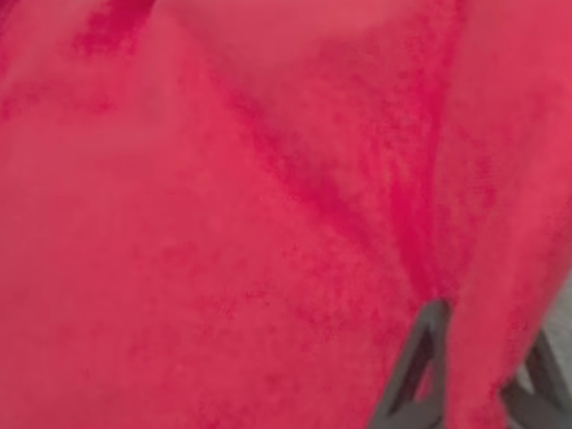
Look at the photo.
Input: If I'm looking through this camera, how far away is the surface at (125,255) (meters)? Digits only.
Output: 0.151
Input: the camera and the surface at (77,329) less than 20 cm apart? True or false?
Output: True
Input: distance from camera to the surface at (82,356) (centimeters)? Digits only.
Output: 14.6
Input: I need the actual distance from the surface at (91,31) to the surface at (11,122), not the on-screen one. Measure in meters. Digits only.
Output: 0.031
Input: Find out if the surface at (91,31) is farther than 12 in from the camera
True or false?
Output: False
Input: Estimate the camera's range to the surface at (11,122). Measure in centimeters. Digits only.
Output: 18.3
